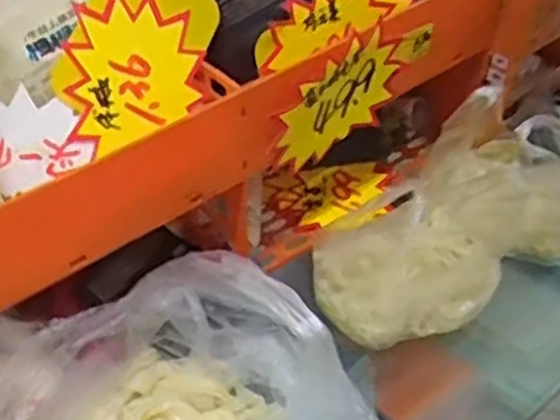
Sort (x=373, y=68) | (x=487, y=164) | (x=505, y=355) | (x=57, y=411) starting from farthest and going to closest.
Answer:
(x=505, y=355) > (x=487, y=164) > (x=373, y=68) > (x=57, y=411)

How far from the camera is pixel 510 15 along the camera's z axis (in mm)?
822

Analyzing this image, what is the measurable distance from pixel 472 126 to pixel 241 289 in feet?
1.134

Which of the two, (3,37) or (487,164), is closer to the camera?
(3,37)

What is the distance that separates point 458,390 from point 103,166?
1.567ft

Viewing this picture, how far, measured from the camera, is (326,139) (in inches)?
27.66

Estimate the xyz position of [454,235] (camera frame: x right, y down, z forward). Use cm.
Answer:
(17.1, 2.6, 74.0)

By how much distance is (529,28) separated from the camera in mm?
838

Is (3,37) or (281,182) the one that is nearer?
(3,37)

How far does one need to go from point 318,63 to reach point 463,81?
0.984 ft

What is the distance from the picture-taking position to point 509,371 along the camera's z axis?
0.849 meters

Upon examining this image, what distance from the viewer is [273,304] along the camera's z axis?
19.30 inches

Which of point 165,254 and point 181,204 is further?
point 165,254

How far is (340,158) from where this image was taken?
871 millimetres

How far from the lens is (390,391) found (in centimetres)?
77.1

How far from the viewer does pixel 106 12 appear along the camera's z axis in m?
0.591

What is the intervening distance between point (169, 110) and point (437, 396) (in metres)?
0.434

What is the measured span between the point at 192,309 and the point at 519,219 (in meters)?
0.358

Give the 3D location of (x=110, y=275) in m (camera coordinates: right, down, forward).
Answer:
(-0.162, 0.062, 0.690)

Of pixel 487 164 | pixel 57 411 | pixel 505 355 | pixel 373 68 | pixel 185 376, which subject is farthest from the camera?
pixel 505 355

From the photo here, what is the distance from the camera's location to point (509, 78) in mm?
882

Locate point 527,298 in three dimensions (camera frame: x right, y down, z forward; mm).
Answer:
(297, 108, 905)

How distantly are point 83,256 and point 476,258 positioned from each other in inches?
15.00
